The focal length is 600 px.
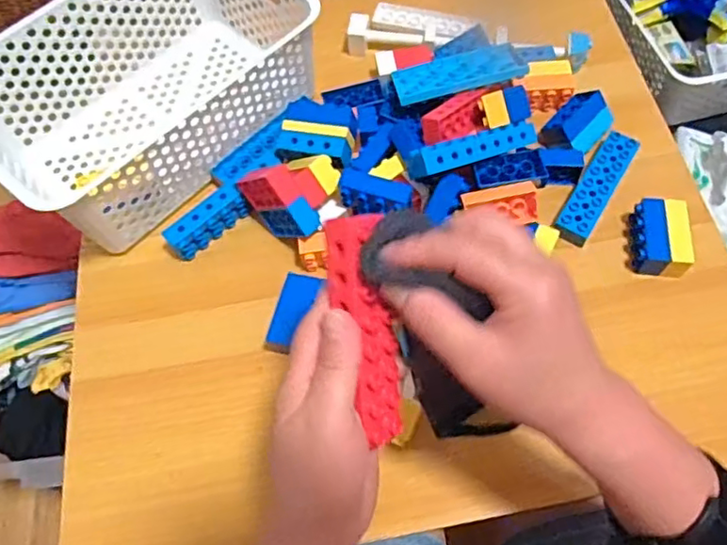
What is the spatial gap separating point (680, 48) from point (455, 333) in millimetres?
708

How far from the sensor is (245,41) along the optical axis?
0.694m

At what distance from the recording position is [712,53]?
762mm

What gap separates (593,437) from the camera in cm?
30.6

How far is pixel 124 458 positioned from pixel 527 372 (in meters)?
0.355

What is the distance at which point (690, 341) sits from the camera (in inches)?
20.37

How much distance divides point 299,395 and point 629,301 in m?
0.357

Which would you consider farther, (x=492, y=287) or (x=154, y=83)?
(x=154, y=83)

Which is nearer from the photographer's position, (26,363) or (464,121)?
(464,121)

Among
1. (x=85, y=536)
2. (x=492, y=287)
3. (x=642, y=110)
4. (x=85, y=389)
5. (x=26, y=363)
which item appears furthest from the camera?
(x=26, y=363)

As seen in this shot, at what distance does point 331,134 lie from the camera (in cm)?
55.9

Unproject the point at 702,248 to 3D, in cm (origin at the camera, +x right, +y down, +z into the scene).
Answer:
(31.3, -2.2, 53.4)

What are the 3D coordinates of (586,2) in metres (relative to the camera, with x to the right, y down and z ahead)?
(0.272, -0.327, 0.704)

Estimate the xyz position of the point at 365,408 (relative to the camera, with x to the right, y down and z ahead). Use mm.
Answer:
(3, 72, 323)

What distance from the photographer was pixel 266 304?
1.732 ft

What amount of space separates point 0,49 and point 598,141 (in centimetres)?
57.7

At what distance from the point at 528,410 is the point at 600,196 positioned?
0.321 m

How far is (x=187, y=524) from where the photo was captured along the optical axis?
1.568ft

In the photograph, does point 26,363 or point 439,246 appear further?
point 26,363

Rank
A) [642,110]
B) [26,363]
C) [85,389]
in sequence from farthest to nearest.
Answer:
[26,363]
[642,110]
[85,389]

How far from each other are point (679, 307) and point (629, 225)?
89 millimetres

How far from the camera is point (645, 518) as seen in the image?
305 mm

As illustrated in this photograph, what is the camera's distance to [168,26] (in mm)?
677
